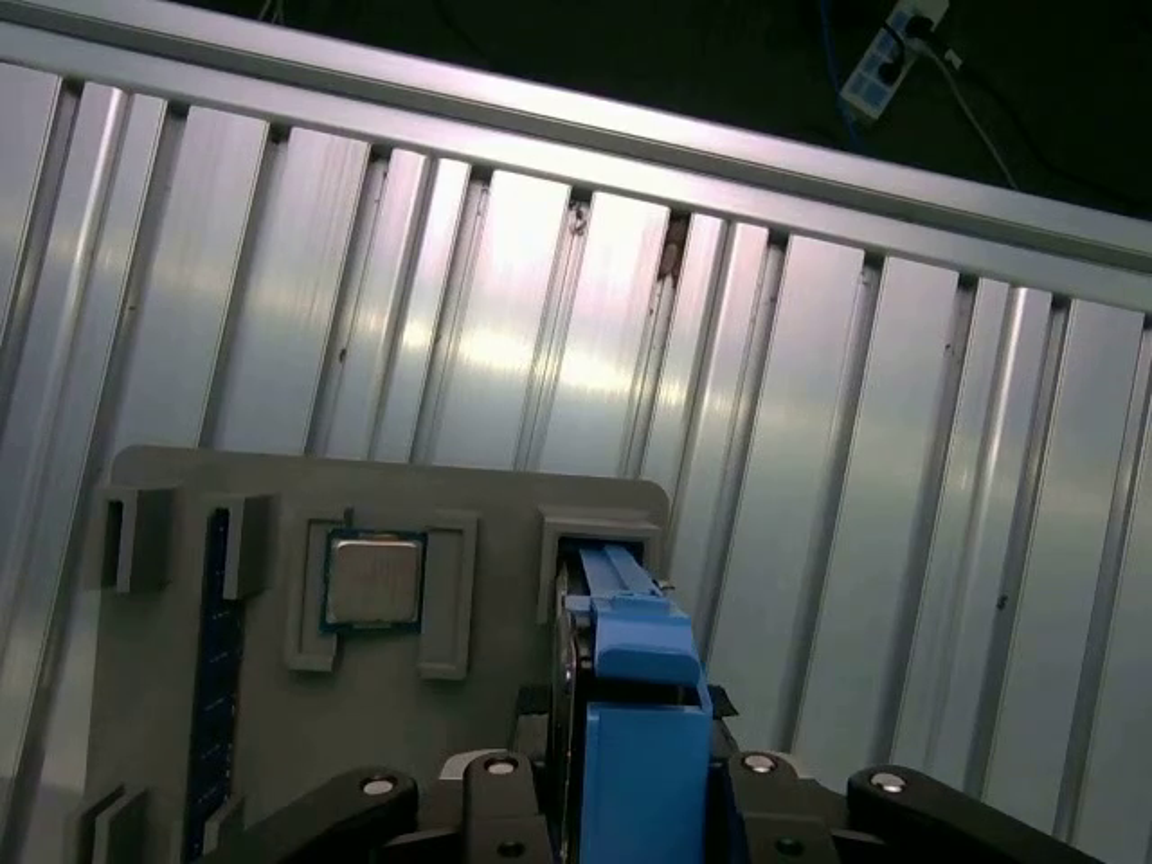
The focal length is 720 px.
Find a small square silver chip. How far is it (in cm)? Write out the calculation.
Position in the image: (373, 567)
Opposite edges: (328, 578), (418, 584)
Apparent span = √((418 - 328)² + (584 - 578)²) = 90 px
Real span ≈ 3.1 cm
Distance from the camera = focal length × real span / apparent span = 720 × 3.1 / 90 = 24.8 cm
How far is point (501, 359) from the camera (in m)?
0.28
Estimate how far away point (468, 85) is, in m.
0.28
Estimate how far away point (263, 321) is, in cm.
27.5
